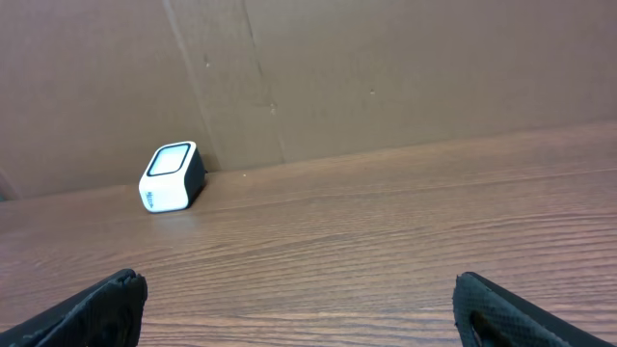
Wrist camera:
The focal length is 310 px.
- I need the width of the white barcode scanner.
- roughly 4.8 inches
